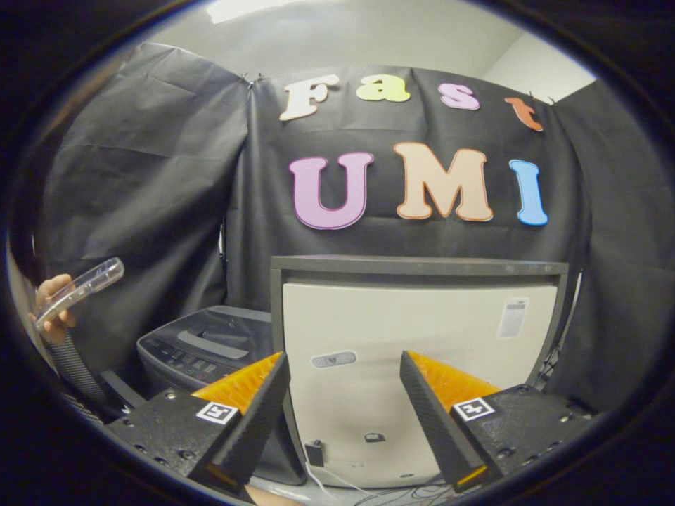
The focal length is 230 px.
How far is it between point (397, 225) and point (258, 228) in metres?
0.474

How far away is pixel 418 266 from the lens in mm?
209

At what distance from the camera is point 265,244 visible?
0.777 meters

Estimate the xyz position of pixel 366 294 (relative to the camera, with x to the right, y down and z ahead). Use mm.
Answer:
(29, 46, 222)

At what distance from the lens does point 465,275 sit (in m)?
0.200

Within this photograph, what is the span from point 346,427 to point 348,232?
24.34 inches

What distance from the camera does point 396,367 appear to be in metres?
0.215

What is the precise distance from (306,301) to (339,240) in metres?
0.518

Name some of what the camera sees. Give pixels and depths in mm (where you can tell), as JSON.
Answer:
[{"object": "black cloth wall", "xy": [162, 176]}, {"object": "washing machine", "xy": [204, 344], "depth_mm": 398}, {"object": "clear case", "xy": [81, 292]}, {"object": "pale box-like appliance", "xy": [391, 333], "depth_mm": 217}]

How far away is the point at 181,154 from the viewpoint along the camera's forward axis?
0.581 metres

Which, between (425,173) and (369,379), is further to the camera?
(425,173)

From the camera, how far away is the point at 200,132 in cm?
63.0

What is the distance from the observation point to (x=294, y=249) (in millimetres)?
764

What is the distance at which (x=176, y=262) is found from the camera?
0.609 m

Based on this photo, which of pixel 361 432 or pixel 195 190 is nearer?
pixel 361 432

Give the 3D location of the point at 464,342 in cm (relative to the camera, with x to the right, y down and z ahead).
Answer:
(13.5, 10.9, 20.2)

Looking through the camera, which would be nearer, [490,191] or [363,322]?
[363,322]

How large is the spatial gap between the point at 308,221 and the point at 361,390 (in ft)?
2.069
